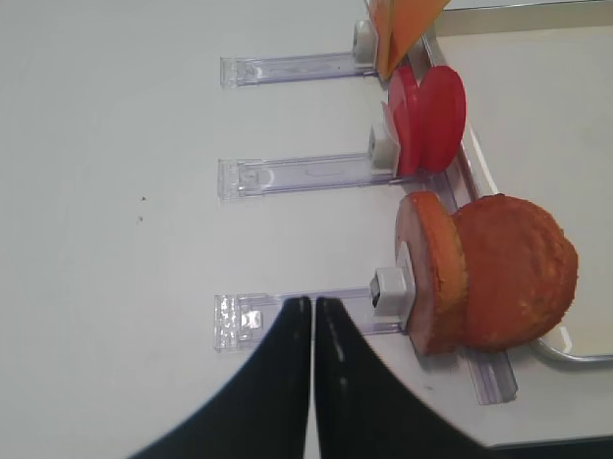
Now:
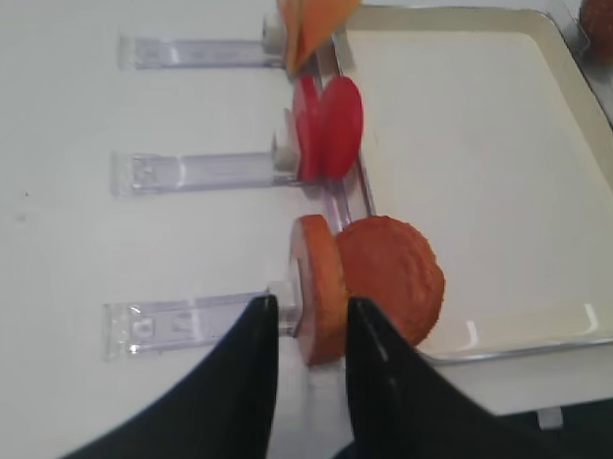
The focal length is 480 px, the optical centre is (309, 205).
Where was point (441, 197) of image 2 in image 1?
[556, 188]
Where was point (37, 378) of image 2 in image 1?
[154, 365]
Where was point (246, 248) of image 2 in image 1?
[348, 244]
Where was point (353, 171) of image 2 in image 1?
[455, 166]
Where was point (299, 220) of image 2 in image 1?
[406, 198]
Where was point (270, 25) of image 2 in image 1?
[361, 31]
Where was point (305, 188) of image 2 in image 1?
[405, 186]
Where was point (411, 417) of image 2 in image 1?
on the gripper
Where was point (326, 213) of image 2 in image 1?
hidden
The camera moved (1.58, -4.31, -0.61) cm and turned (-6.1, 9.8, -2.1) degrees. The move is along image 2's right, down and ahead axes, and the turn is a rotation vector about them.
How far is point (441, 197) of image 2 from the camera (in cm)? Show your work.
In image 1: (556, 188)
Lens distortion: small
With the camera's turn undone = (556, 188) rotated by (6.1, -9.8, 2.1) degrees = (463, 146)
Shift in y = 146 − 197 = -51 px
Pixels from centre = 146 − 205 = -59 px
Depth = (focal length × move down − pixels from centre × move ahead) / shift = (480 × (-4.31) − (-59) × (-0.61)) / (-51) = (-2068.8 − 35.99) / (-51) = -2104.79 / (-51) = 41.3 cm
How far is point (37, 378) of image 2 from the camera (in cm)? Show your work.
In image 1: (154, 365)
Lens distortion: small
With the camera's turn undone = (154, 365) rotated by (6.1, -9.8, 2.1) degrees = (58, 312)
Shift in y = 312 − 378 = -66 px
Pixels from centre = 312 − 205 = 107 px
Depth = (focal length × move down − pixels from centre × move ahead) / shift = (480 × (-4.31) − 107 × (-0.61)) / (-66) = (-2068.8 − (-65.27)) / (-66) = -2003.53 / (-66) = 30.4 cm
